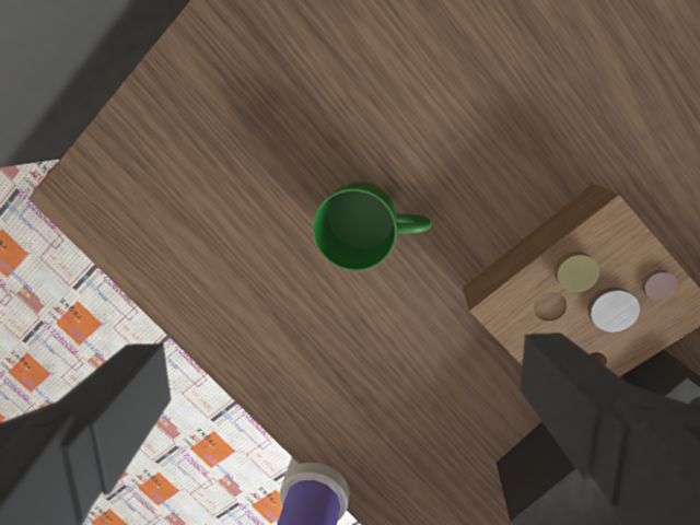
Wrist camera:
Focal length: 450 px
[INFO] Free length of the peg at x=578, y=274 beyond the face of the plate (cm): 1.1
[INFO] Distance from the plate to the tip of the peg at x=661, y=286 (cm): 0.7
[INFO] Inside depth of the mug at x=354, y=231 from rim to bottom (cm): 5.9
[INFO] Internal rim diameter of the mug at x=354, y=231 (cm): 7.4
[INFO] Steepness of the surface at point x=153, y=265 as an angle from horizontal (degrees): 0
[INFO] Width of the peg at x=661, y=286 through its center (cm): 2.6
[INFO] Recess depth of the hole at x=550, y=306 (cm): 0.5
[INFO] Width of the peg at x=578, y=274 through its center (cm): 3.4
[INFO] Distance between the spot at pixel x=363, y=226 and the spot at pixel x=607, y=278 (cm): 23.1
